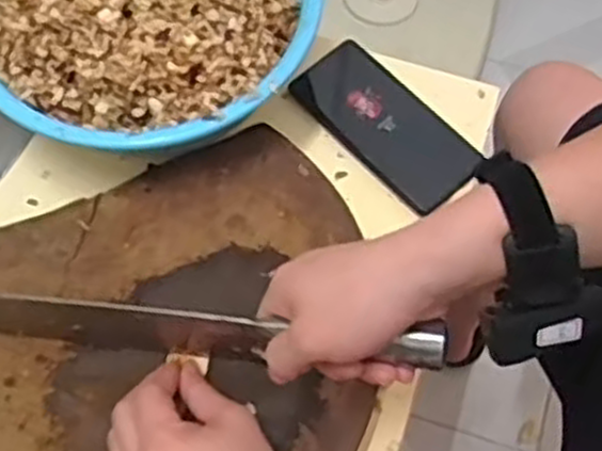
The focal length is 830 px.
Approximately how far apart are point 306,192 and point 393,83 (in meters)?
0.14

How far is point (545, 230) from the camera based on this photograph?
0.40 meters

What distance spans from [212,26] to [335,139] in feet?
0.47

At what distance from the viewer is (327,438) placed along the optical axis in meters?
0.54

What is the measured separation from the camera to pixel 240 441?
488mm

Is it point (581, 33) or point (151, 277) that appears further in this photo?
point (581, 33)

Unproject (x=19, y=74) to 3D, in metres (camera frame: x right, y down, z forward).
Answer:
(-0.194, -0.105, 0.578)

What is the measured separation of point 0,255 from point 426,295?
33.2cm

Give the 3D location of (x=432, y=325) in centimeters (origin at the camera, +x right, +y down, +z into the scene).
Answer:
(6.9, 5.2, 43.3)

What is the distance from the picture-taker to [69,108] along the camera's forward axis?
0.58 metres

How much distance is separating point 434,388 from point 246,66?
0.59 meters

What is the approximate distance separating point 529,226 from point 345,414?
0.21 meters

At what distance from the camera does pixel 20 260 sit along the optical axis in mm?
591

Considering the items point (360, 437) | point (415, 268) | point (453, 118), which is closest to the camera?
point (415, 268)

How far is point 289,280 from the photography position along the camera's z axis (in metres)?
0.43

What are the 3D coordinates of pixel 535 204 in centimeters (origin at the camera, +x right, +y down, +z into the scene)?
(11.4, -1.0, 40.0)

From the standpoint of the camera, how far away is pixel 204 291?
1.924ft

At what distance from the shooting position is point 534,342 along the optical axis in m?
0.43

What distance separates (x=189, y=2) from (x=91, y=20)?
6.8cm

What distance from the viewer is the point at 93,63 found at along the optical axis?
1.852 feet

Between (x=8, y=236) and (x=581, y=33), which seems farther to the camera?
(x=581, y=33)

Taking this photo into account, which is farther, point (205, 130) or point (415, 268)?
point (205, 130)

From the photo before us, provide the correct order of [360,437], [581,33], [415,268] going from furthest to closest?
1. [581,33]
2. [360,437]
3. [415,268]
